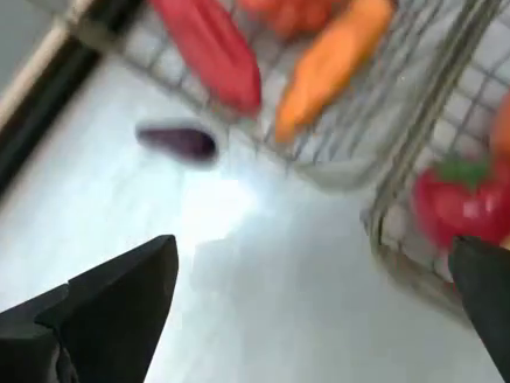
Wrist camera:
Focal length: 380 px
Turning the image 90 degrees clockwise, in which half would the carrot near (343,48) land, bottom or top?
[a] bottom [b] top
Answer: [a]
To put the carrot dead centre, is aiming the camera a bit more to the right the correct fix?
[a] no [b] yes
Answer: [b]
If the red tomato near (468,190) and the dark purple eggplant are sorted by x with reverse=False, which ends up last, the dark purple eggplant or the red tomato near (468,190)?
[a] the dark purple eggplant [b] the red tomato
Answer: [b]
